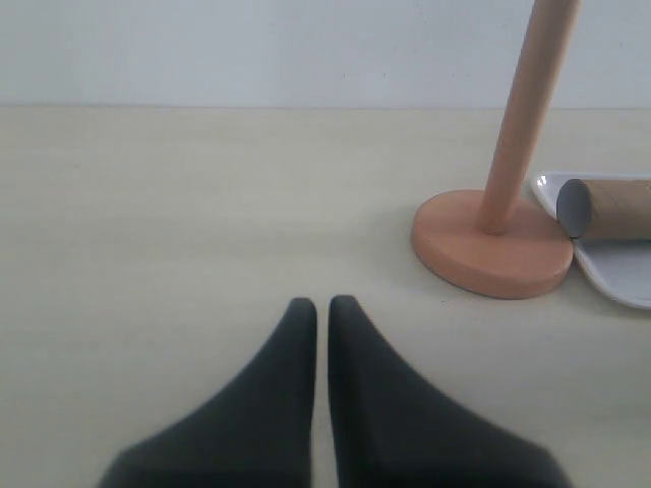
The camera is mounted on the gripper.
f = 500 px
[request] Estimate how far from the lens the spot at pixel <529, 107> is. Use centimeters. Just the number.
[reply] 34.6
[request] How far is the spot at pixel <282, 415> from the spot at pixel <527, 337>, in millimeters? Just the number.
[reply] 328
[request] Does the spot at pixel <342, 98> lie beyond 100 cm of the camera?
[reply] no
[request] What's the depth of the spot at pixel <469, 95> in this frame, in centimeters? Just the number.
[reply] 68.7
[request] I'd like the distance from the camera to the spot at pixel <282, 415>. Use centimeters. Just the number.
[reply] 6.6
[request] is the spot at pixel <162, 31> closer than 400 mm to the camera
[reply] no
